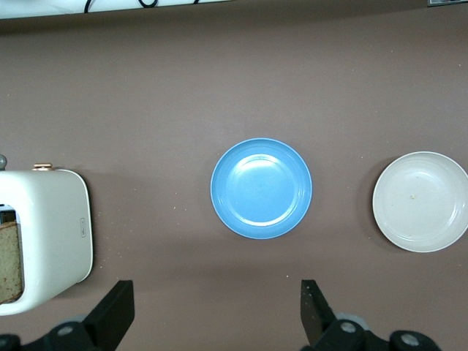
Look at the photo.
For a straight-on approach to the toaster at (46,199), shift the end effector 11.7 in to the left and 0.1 in up.
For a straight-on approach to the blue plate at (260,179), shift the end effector 2.3 in to the right and 1.0 in up.
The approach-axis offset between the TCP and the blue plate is 16.1 in.
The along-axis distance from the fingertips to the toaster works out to 11.4 in.
